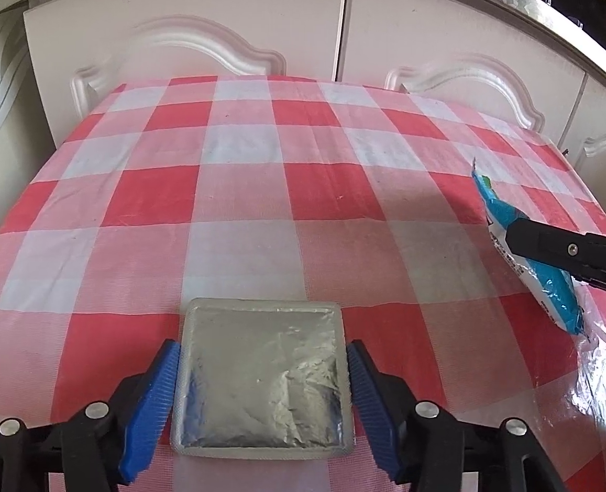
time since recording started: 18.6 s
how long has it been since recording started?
it has been 18.6 s since recording started.
how far apart point (514, 168) and the red-and-white checked tablecloth seen at (244, 192)
Tell me briefly.
Roughly 26.7 cm in a straight line.
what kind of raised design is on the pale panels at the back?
curved, arched moulding
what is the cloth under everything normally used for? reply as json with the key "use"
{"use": "covering and protecting a table"}
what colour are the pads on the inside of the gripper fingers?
the pads on the gripper fingers are blue.
distance from camera to the square silver foil packet seen at (263, 380)? Tell me briefly.
Estimated at 10.5 cm.
